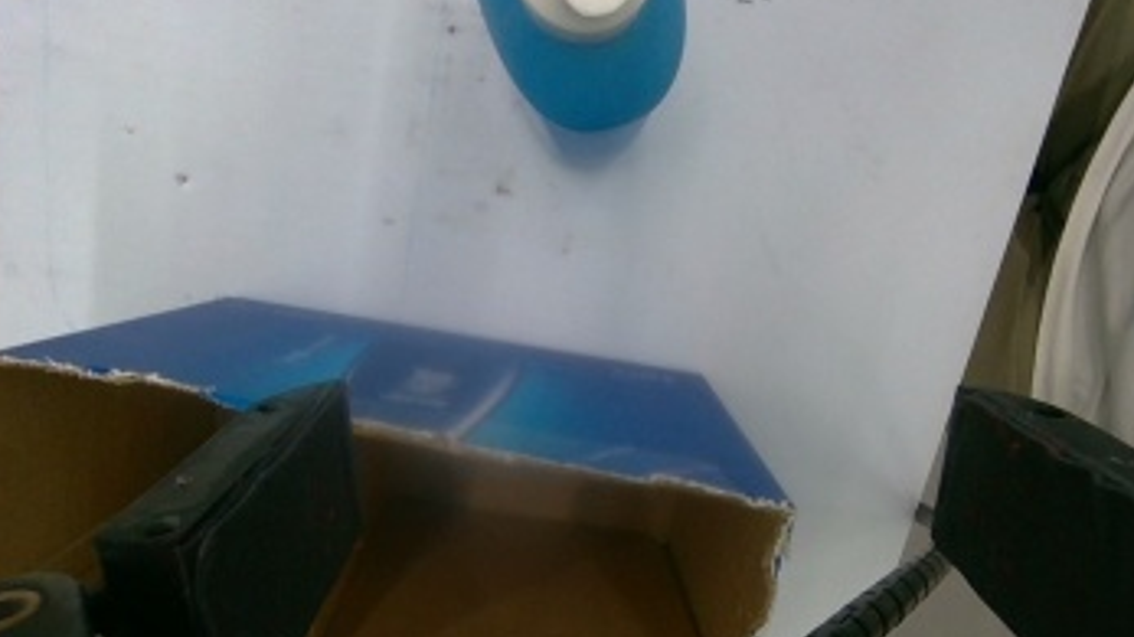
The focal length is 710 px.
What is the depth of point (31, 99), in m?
0.34
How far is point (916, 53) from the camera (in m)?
0.35
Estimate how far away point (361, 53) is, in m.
0.34
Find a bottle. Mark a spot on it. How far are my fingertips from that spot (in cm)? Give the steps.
Where the fingertips would meet: at (635, 417), depth ≈ 11.4 cm
Bottle: at (586, 44), depth ≈ 16.5 cm
Ahead = object depth - fingertip depth = 16.5 - 11.4 = 5.1 cm
Right of the fingertips ≈ -0.7 cm
Down from the fingertips ≈ -8.4 cm
Total distance = √(ahead² + right² + down²) = √(5.1² + (-0.7)² + (-8.4)²) = 9.9 cm
